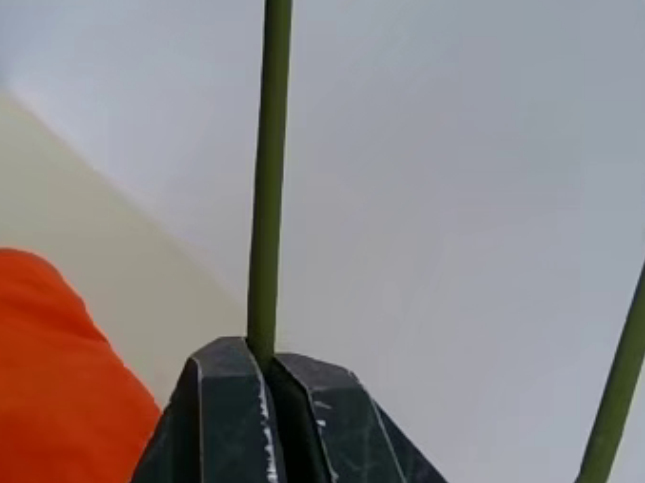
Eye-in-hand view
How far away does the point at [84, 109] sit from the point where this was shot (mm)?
816 millimetres.
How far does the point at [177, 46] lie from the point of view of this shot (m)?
0.789 metres.
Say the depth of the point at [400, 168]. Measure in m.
0.683 metres.
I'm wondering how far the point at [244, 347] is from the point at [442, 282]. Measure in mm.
580 millimetres.
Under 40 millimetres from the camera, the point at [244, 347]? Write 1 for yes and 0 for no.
0
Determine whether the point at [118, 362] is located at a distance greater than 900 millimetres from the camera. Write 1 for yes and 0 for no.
0
